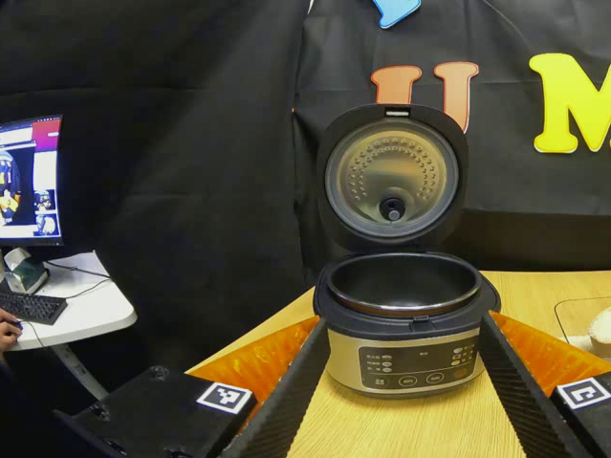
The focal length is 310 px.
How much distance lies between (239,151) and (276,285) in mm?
481

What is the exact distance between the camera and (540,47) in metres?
0.42

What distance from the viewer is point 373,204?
41.8 cm

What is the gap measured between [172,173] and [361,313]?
2.357ft

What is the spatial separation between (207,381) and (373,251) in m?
0.36

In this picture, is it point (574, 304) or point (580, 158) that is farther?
point (580, 158)

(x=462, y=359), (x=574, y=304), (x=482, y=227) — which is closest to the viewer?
(x=462, y=359)

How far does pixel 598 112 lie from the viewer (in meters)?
0.37

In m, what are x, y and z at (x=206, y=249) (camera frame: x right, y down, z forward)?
(-0.300, 0.072, 0.870)

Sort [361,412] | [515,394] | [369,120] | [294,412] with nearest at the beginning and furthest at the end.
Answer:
1. [515,394]
2. [294,412]
3. [361,412]
4. [369,120]

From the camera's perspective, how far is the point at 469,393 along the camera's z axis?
0.880ft

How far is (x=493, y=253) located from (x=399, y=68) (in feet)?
2.11

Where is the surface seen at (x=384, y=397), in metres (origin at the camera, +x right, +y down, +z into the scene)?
(0.067, 0.211, 0.278)

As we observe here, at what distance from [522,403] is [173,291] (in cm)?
92.2

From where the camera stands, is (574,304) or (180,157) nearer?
(574,304)

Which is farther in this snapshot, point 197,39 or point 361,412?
point 197,39

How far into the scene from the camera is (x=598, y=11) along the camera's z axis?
0.874 feet

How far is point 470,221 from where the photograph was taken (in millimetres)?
647

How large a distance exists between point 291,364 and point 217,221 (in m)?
0.81

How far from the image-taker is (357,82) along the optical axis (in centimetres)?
80.4

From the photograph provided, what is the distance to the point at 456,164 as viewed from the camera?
359mm

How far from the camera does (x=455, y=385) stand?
25.2cm

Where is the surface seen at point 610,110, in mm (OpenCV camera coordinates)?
(627, -281, 345)
